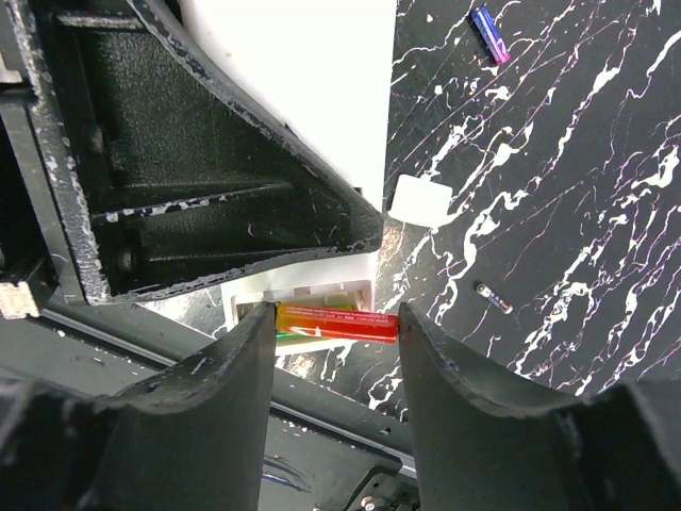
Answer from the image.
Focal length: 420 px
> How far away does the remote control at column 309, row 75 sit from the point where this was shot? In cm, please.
The camera is 10.7 cm from the remote control at column 309, row 75.
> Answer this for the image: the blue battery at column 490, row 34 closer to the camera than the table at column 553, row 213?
Yes.
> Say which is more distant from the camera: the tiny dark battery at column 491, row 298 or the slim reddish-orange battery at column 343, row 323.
That would be the tiny dark battery.
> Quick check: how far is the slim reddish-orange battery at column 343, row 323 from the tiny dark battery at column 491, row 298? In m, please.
About 0.275 m.
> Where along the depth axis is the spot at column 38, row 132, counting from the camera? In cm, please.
Close to 8.0 cm.
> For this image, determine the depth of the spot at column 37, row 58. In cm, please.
Looks like 7.5 cm.
